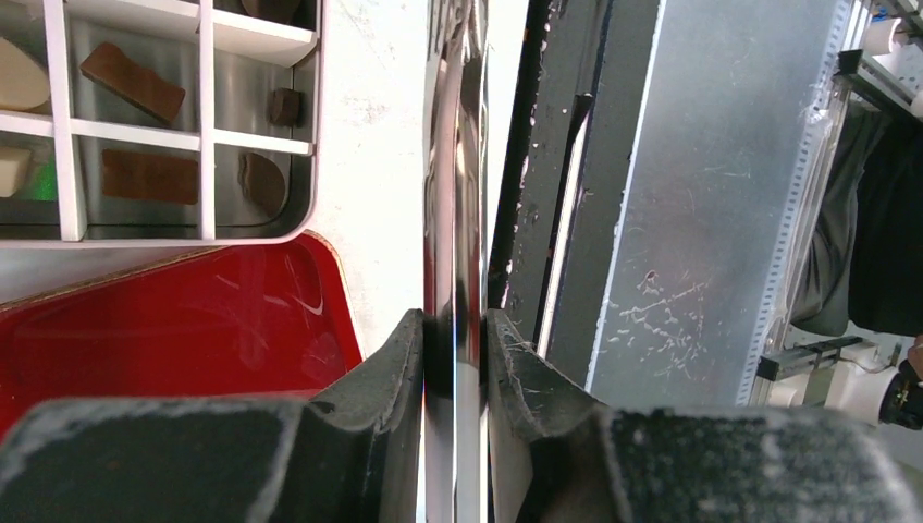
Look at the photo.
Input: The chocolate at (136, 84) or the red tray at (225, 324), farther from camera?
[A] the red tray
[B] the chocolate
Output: [A]
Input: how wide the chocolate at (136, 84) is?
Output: 1.6 cm
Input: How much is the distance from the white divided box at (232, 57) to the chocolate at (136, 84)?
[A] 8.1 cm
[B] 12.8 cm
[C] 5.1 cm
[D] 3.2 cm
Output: [C]
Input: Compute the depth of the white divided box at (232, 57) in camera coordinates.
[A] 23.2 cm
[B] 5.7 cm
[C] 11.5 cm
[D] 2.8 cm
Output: [A]
